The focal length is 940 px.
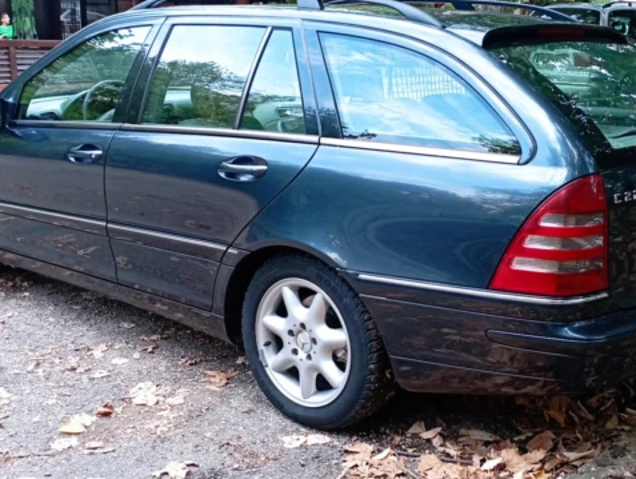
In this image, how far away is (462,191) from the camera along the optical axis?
324 cm

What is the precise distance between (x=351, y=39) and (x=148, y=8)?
146 cm

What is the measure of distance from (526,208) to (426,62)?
781mm

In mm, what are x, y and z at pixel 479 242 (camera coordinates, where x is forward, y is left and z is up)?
(3192, -552, -9)

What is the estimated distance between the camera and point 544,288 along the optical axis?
310cm

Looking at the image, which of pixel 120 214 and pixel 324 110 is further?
pixel 120 214

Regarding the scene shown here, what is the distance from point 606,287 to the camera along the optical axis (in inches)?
124

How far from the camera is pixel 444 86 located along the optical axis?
349cm

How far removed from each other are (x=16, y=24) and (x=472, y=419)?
18.0 meters

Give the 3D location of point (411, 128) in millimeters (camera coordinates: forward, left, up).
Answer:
(3491, -348, 412)

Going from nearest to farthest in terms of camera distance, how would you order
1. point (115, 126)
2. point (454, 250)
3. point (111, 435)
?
1. point (454, 250)
2. point (111, 435)
3. point (115, 126)

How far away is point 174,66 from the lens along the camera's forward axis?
445 cm

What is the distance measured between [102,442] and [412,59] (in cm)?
195

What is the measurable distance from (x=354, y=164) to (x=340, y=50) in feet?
1.81

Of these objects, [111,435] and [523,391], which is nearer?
[523,391]

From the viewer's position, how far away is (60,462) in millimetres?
3657

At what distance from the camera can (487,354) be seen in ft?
10.7

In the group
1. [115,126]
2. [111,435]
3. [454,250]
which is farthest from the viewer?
[115,126]

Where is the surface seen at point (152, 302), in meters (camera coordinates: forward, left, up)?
(4.48, 0.78, -0.30)

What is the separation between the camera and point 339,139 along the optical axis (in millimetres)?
3663

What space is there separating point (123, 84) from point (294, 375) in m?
1.70

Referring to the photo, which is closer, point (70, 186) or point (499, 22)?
point (499, 22)

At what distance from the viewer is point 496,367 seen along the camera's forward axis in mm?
3274
